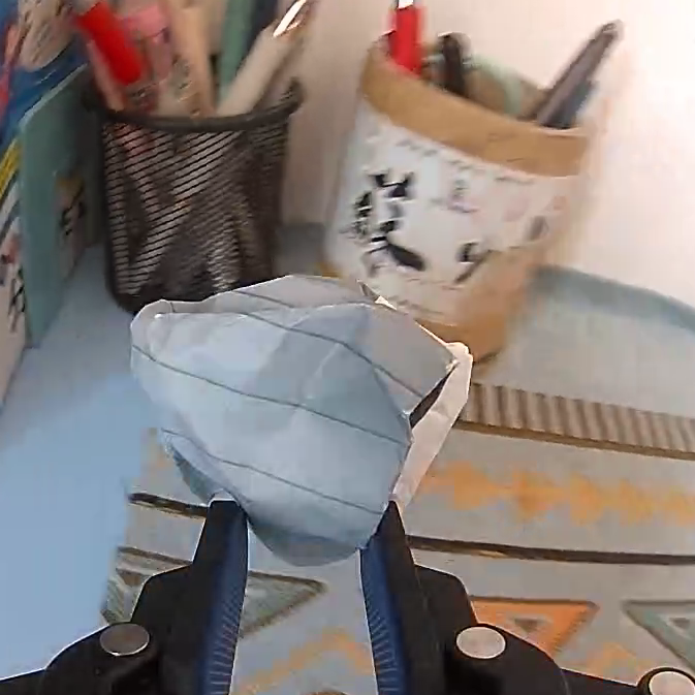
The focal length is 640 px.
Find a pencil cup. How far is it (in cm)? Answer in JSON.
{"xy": [193, 191], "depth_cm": 23.7}
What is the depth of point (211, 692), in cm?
7.2
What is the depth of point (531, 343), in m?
0.303
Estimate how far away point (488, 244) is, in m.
0.220
